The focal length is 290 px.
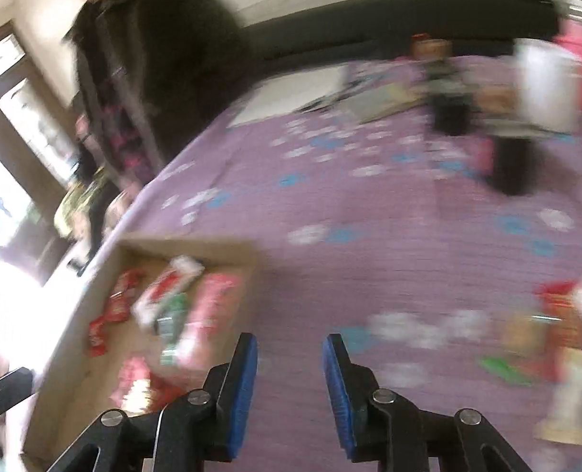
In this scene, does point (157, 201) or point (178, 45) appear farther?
point (178, 45)

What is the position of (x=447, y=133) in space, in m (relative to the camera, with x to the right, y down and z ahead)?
(0.174, -0.119, 0.283)

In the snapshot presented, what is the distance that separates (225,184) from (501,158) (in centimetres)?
30.1

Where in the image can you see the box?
(88, 298)

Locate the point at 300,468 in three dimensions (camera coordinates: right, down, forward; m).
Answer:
(0.006, 0.134, 0.132)

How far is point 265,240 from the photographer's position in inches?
10.48

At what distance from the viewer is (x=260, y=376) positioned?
0.182m

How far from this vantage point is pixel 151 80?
474 millimetres

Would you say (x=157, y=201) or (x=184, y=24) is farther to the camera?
(x=184, y=24)

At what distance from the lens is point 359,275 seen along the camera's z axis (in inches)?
8.26

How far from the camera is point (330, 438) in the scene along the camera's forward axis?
0.140 metres

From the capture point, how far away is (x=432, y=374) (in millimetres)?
146

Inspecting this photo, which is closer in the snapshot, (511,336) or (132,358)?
(511,336)

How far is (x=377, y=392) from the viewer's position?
72 mm

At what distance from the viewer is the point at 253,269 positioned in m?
0.216

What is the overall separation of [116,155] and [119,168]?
0.044 meters

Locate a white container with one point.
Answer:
(547,84)

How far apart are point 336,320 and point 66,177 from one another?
3.282 meters

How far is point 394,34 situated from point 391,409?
1412 mm
